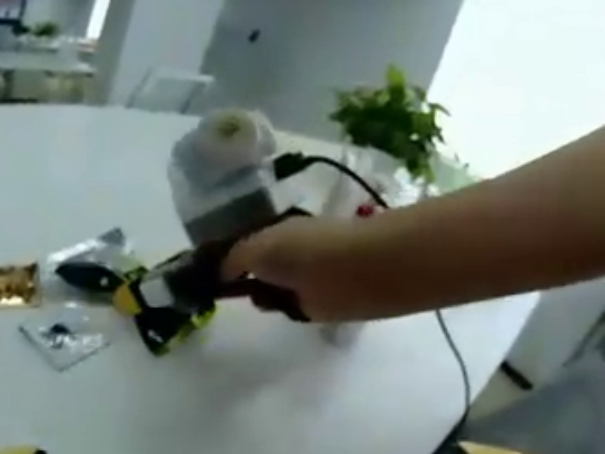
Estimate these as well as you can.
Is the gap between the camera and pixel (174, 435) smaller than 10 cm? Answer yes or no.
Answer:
No.
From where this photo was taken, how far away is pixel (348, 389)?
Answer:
0.33 m.
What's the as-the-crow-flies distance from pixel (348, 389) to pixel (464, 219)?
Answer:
0.21 m.
